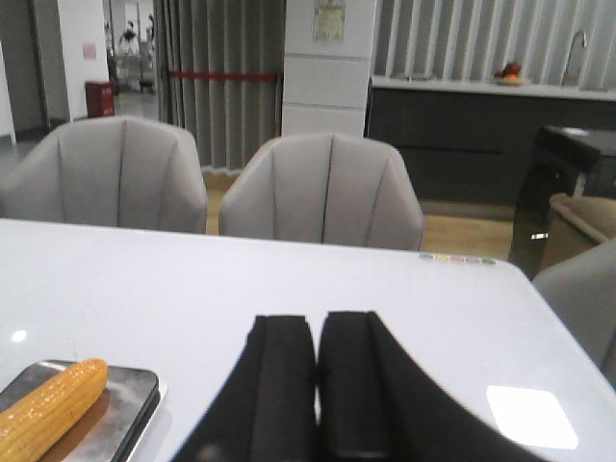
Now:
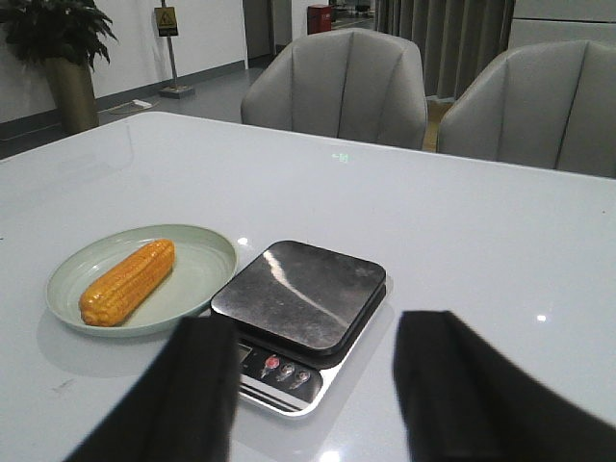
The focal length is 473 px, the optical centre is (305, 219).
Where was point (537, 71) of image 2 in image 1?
[297, 158]
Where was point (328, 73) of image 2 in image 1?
[102, 159]
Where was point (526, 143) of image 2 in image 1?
[296, 219]
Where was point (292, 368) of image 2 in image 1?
out of view
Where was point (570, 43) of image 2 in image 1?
[319, 134]
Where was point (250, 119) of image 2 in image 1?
[10, 210]
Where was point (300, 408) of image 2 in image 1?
out of view
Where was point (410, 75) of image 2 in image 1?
[187, 161]
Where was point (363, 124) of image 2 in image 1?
[145, 208]
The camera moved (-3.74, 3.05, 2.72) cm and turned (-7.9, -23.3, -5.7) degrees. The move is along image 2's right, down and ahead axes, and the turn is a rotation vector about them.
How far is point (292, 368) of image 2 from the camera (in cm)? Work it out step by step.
In image 1: out of view, so can't triangulate
Depth ≈ 38.6 cm
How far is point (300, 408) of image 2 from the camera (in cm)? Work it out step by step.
In image 1: out of view, so can't triangulate
Depth ≈ 35.2 cm
